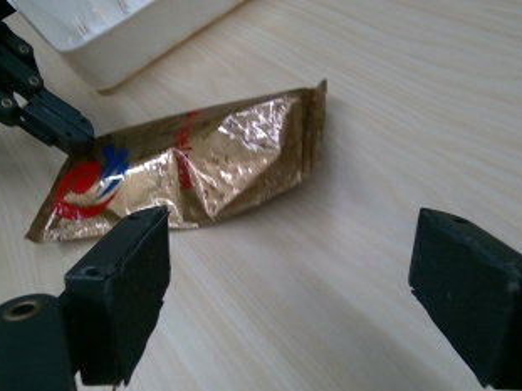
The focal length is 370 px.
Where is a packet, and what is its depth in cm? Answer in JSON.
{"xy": [207, 161], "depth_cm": 21.7}
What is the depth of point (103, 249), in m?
0.075
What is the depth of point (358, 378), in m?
0.160
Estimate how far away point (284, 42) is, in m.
0.308
